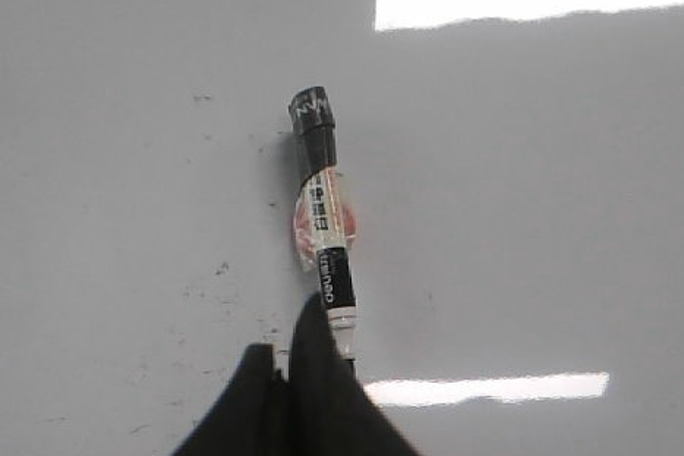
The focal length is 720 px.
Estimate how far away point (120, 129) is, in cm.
37.4
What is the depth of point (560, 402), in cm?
33.1
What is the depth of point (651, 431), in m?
0.326
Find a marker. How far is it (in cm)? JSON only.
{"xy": [324, 222], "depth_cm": 32.9}
